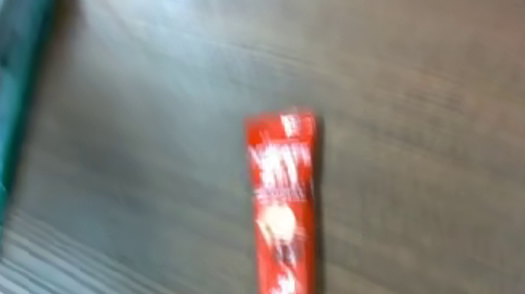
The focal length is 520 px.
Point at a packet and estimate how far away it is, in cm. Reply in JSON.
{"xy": [279, 131], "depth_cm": 24.2}
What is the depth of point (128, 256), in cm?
28.6
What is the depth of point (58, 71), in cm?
28.9
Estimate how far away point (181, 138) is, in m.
0.268
